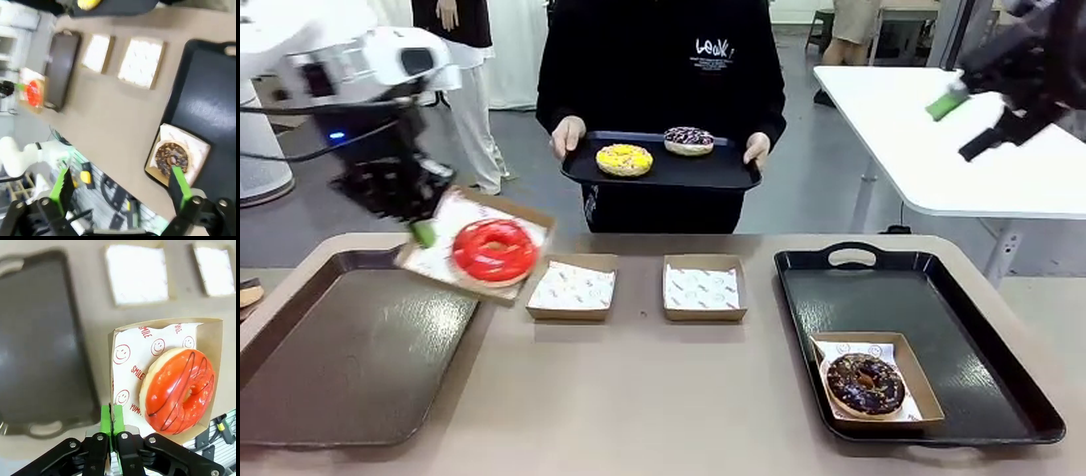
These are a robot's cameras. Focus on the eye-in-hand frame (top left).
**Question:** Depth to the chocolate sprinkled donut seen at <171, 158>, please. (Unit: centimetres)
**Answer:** 41.9 cm

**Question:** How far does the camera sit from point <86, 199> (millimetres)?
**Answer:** 932 mm

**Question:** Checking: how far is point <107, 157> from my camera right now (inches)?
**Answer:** 24.3 in

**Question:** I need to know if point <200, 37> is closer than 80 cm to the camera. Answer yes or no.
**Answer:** yes

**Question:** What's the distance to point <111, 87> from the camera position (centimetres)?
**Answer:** 60.1 cm

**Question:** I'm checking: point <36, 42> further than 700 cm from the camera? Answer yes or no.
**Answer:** no

